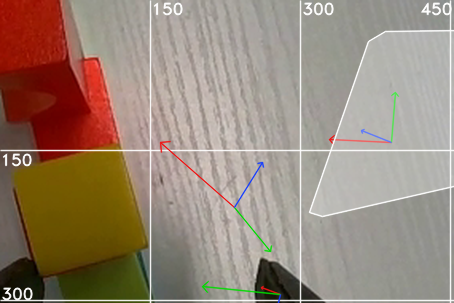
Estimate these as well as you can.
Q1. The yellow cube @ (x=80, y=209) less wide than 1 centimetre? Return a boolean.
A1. False

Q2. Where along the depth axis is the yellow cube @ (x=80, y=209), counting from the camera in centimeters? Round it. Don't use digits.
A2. Fourteen centimetres.

